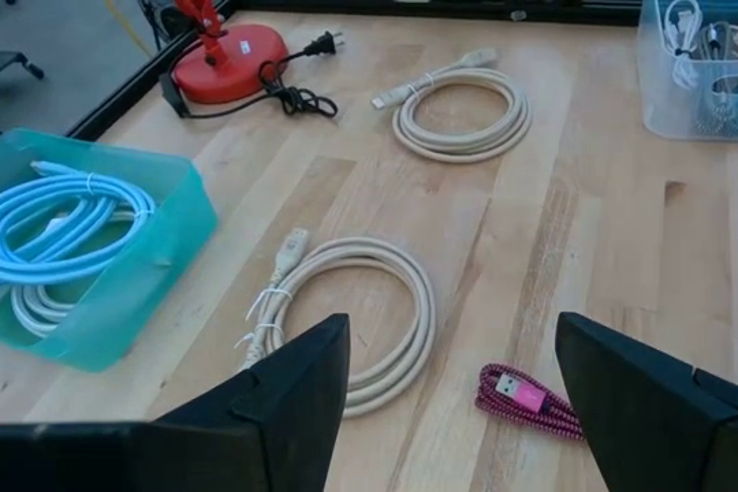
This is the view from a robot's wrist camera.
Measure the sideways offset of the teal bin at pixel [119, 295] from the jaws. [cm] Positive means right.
-23.4
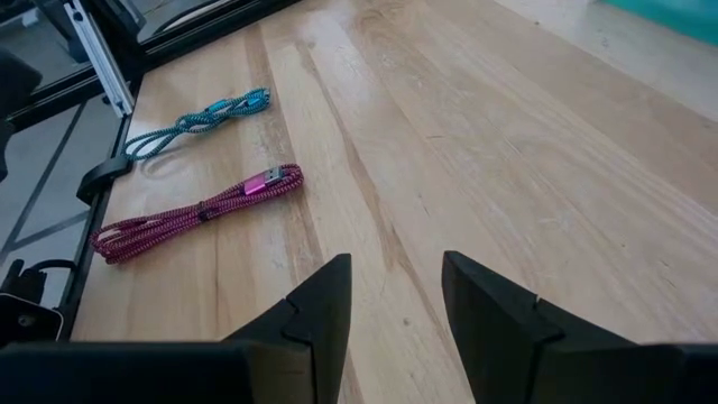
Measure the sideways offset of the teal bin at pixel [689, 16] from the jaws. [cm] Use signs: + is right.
21.1
